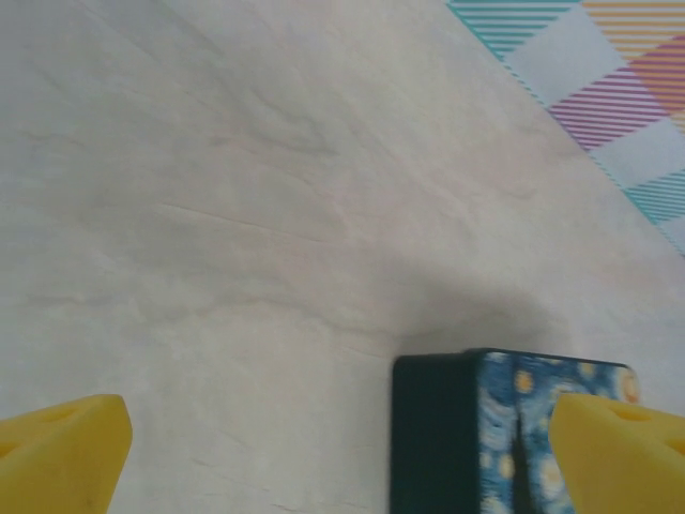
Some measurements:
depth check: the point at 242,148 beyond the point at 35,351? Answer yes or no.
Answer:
yes
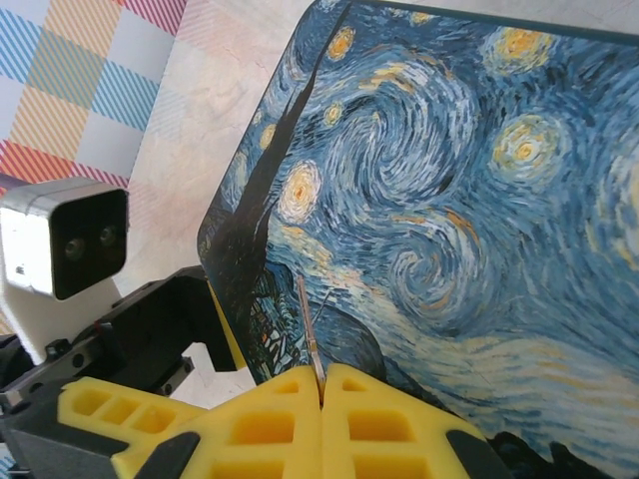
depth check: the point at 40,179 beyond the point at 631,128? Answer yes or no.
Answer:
yes
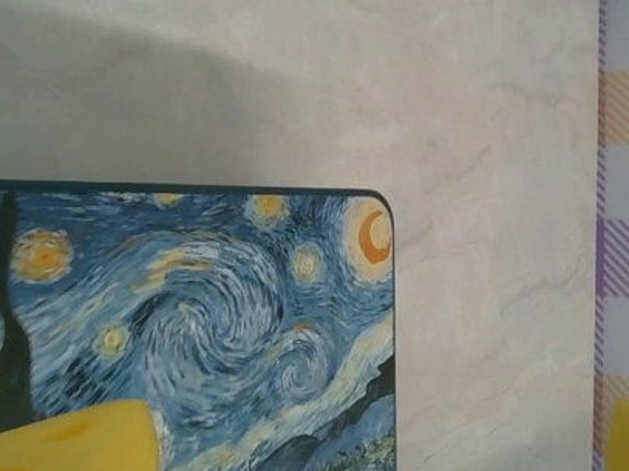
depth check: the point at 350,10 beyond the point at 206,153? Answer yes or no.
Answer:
yes
